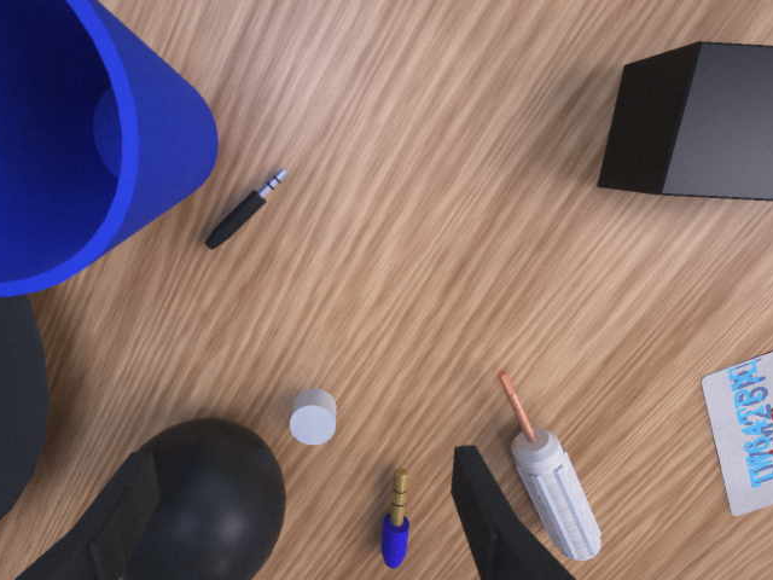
Q: For the fingers to point straight at the screwdriver located at (552, 485), how much horizontal and vertical travel is needed?
A: right 10.2 centimeters, down 4.0 centimeters
B: right 10.2 centimeters, up 4.0 centimeters
C: left 10.2 centimeters, up 4.0 centimeters
D: left 10.2 centimeters, down 4.0 centimeters
A: A
Q: How do I get my jaws over to the ball located at (210, 504)? Need all three directions.
A: left 3.2 centimeters, down 1.7 centimeters, forward 0.5 centimeters
B: right 3.2 centimeters, down 1.7 centimeters, forward 0.5 centimeters
A: A
Q: Which direction and how far sideways to align the fingertips with the plug located at (243, 212)?
A: left 2.5 centimeters
B: right 2.5 centimeters
A: A
Q: Please say whether the point at (397, 134) lies to the right of the robot's hand.
A: Yes
B: No
A: A
Q: How far the fingers are from the block located at (737, 125)?
A: 25.6 centimeters
B: 16.6 centimeters
A: B
Q: what's the side-to-side gap from the fingers to the plug located at (396, 523)
A: right 3.8 centimeters
B: left 3.8 centimeters
A: A
